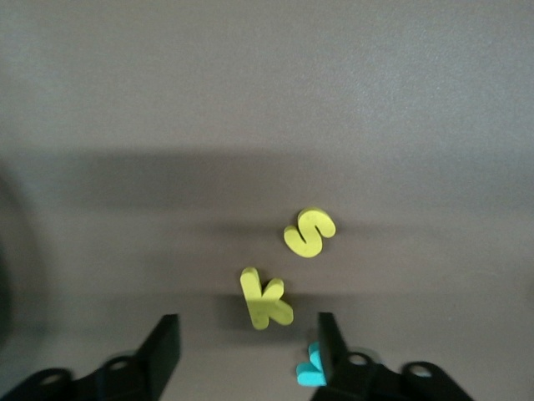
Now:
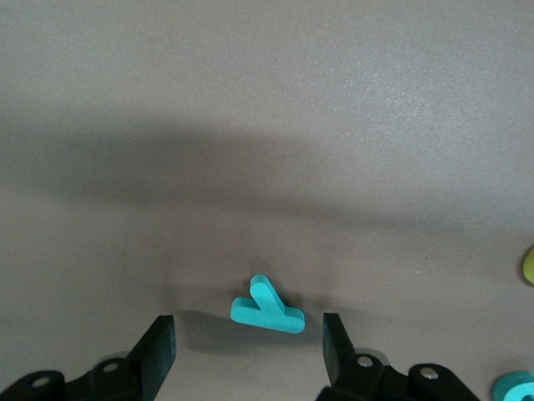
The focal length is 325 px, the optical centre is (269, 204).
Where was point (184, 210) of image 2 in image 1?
[246, 304]
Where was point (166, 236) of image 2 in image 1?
[234, 326]
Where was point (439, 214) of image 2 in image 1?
[457, 270]
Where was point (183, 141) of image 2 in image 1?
[235, 253]
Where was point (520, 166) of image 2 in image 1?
[520, 219]
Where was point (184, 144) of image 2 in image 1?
[237, 255]
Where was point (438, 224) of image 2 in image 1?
[458, 278]
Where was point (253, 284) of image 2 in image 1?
[311, 354]
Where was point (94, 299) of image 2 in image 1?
[186, 384]
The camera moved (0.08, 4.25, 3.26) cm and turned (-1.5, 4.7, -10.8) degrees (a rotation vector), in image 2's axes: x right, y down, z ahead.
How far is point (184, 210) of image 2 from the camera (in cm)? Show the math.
Match in image 1: (246, 304)
Lens distortion: small
Without the rotation = (246, 304) rotated by (1.5, -4.7, 10.8) degrees = (202, 287)
Disparity in y = 287 − 210 = 77 px
Pixels from centre = 287 − 204 = 83 px
Depth = (focal length × move down − pixels from centre × move ahead) ÷ disparity = (325 × 4.25 − 83 × 3.26) ÷ 77 = (1381.25 − 270.58) ÷ 77 = 1110.67 ÷ 77 = 14.4 cm
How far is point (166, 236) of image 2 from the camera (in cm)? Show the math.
Match in image 1: (234, 326)
Lens distortion: small
Without the rotation = (234, 326) rotated by (1.5, -4.7, 10.8) degrees = (186, 307)
Disparity in y = 307 − 236 = 71 px
Pixels from centre = 307 − 204 = 103 px
Depth = (focal length × move down − pixels from centre × move ahead) ÷ disparity = (325 × 4.25 − 103 × 3.26) ÷ 71 = (1381.25 − 335.78) ÷ 71 = 1045.47 ÷ 71 = 14.7 cm
